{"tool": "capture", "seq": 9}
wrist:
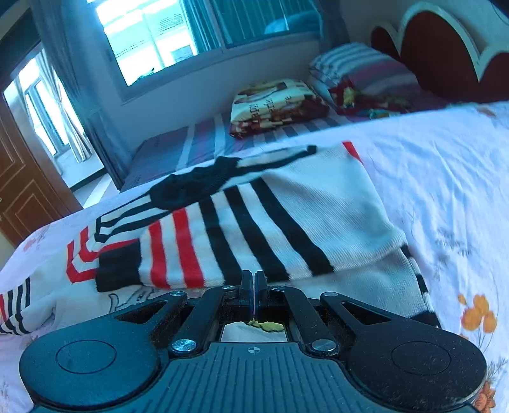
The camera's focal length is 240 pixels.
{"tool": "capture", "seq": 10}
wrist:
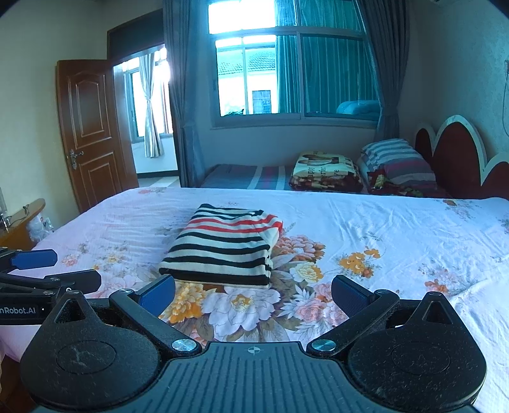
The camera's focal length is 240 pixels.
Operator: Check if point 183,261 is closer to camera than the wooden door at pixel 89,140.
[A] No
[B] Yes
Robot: B
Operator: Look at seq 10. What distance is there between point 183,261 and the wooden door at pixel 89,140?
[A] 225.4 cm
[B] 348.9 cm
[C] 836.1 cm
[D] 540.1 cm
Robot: A
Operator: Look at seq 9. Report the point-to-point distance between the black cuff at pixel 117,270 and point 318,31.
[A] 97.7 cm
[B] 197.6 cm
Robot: B
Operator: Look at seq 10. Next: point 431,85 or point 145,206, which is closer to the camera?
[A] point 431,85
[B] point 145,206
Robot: B
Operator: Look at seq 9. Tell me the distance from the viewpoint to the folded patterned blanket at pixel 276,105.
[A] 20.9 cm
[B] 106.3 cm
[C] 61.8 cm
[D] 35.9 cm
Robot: B
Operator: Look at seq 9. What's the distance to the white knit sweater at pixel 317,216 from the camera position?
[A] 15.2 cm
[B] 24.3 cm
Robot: B
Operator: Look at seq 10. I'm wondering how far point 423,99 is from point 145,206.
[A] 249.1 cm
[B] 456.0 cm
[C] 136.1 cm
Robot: A
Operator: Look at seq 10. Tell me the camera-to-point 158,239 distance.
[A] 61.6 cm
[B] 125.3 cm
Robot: A
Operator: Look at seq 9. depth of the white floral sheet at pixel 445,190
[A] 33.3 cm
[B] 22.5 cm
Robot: B
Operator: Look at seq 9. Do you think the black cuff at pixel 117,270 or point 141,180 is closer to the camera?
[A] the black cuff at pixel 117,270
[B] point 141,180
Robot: A
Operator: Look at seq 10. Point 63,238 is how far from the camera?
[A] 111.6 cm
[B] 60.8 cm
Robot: B
